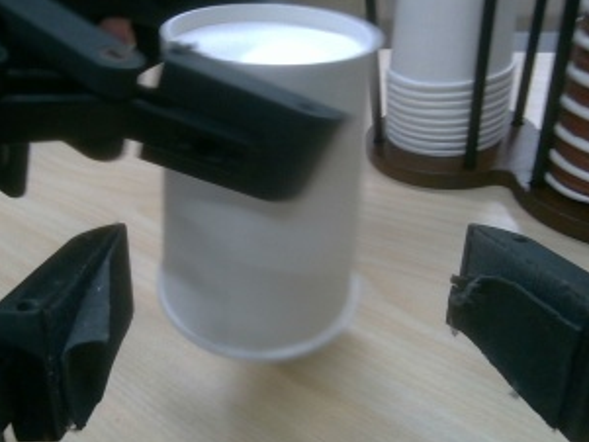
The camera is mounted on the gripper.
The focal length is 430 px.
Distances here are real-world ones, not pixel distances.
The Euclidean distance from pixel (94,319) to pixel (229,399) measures 12.0 centimetres.
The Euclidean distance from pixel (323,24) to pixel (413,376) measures 13.5 centimetres.
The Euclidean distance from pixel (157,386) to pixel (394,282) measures 12.1 centimetres.
